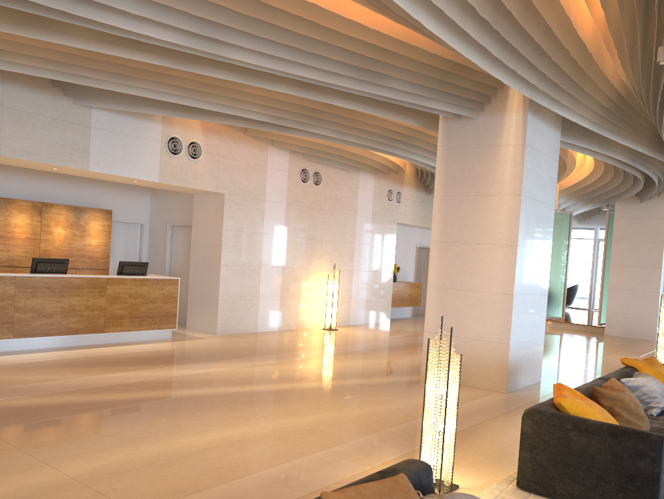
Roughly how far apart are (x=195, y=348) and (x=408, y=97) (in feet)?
16.5

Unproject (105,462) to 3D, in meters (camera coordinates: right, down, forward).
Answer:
(-1.61, 1.52, 4.19)

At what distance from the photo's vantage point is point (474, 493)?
399cm

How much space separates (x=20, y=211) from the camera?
34.0 ft

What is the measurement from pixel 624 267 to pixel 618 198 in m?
1.85

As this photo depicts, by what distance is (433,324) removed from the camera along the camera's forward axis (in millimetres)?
8035

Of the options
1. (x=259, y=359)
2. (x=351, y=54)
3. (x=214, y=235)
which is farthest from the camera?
(x=214, y=235)

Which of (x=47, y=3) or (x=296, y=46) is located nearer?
(x=47, y=3)

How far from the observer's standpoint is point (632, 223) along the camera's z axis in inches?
601

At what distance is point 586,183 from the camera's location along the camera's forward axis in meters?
15.0

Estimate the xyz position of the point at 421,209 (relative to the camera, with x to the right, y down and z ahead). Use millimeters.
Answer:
(2475, -1107, 16323)

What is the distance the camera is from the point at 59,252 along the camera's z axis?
35.7ft

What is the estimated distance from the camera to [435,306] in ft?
26.4

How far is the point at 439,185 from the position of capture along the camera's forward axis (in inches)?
319

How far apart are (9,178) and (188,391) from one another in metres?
6.39

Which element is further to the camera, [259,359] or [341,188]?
[341,188]

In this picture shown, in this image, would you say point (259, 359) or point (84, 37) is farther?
point (259, 359)

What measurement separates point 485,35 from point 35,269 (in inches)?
274

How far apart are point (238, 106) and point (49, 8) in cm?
331

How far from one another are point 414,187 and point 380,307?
3.43 metres

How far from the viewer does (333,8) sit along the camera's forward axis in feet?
19.2

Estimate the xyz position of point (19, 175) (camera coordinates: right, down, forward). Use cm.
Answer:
(-550, -129, 1068)

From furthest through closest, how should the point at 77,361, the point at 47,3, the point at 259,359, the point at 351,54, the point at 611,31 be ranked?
the point at 259,359
the point at 77,361
the point at 351,54
the point at 611,31
the point at 47,3
